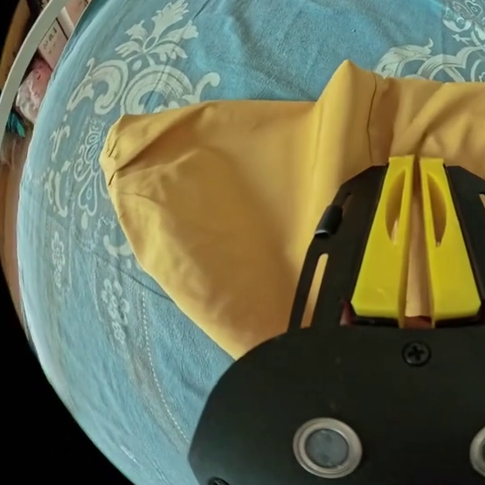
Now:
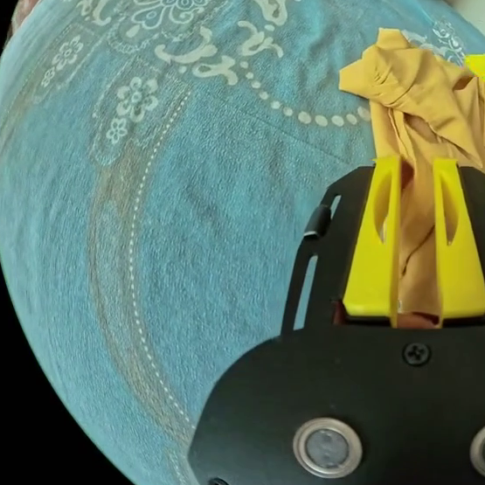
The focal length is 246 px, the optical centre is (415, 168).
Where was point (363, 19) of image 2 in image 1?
[317, 65]
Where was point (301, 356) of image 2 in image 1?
on the gripper
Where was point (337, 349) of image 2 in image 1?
on the gripper
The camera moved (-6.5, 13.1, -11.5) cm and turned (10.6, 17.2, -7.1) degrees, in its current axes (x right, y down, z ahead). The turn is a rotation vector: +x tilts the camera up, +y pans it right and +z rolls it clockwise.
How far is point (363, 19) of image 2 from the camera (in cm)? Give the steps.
Same point in image 1: (317, 65)
Lens distortion: too large to triangulate
Estimated depth ≈ 29.5 cm
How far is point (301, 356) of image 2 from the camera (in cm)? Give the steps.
Same point in image 1: it moves with the camera, so can't triangulate
Estimated depth ≈ 4.4 cm
